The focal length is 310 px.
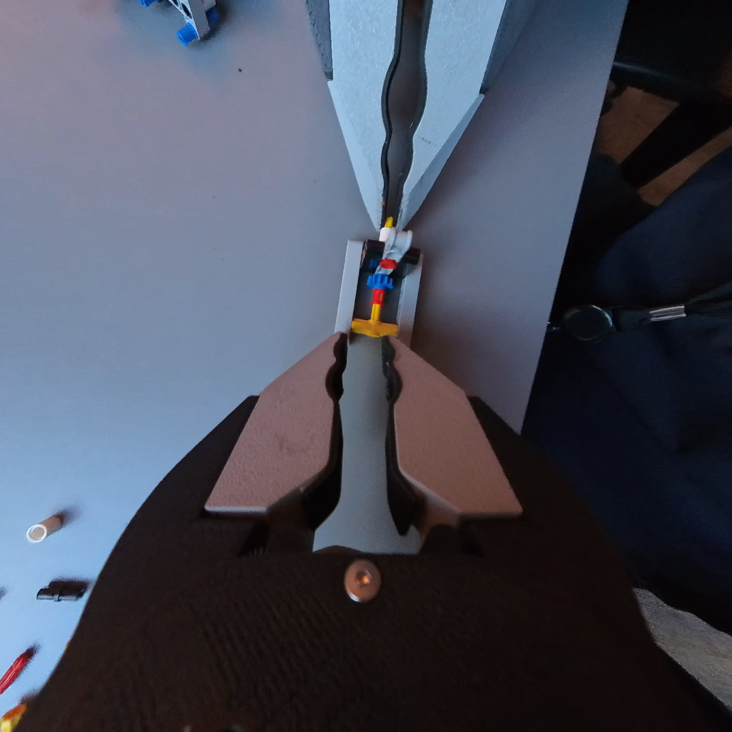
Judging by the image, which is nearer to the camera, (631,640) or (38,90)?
(631,640)

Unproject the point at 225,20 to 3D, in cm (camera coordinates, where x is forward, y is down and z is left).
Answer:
(16.3, -18.4, 7.5)

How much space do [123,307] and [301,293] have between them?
8.5 centimetres

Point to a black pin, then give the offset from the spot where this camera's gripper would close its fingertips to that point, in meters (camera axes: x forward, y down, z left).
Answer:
[61,593], offset (-0.018, 0.114, 0.133)

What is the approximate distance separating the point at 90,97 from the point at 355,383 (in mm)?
193

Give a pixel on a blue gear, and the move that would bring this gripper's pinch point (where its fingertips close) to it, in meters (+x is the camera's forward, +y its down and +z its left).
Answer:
(379, 282), offset (0.001, -0.027, -0.007)

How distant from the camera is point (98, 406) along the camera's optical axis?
0.475ft

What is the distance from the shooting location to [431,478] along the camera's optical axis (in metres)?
0.071

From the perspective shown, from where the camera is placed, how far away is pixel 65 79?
15.0cm

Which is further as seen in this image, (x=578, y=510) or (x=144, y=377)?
(x=144, y=377)

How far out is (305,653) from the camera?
0.042m

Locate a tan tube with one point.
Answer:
[44, 530]

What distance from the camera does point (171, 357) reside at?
0.151 meters

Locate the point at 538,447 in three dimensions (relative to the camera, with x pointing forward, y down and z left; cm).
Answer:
(27.1, 7.2, -15.2)

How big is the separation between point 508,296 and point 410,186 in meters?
0.084

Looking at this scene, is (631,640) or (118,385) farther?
(118,385)

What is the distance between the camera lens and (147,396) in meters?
0.148

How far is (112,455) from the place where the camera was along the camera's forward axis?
0.144 meters

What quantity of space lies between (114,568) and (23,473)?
0.455ft

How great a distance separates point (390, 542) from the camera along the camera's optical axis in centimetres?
16.2
